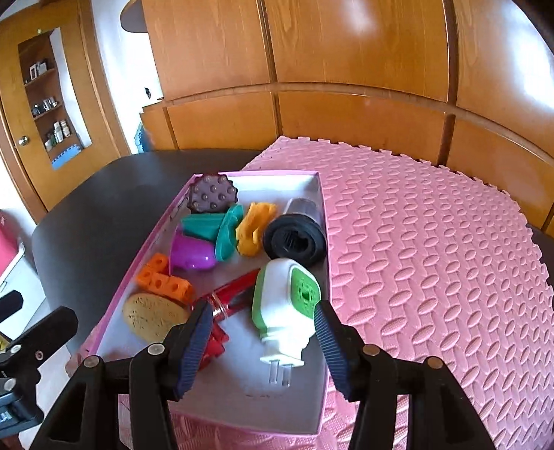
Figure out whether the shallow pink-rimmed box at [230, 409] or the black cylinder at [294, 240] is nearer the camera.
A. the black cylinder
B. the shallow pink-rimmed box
B
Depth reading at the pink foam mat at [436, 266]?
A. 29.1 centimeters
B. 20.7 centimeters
B
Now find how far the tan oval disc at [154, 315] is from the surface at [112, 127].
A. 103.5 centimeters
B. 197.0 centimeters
B
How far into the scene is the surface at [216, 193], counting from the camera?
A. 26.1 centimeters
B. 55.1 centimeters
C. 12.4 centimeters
A
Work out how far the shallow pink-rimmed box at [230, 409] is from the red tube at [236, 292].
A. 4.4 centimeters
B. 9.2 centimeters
B
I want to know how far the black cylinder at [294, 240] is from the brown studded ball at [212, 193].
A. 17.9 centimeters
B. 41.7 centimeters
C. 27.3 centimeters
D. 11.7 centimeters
D
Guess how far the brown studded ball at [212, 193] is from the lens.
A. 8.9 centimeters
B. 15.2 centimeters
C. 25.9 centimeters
C
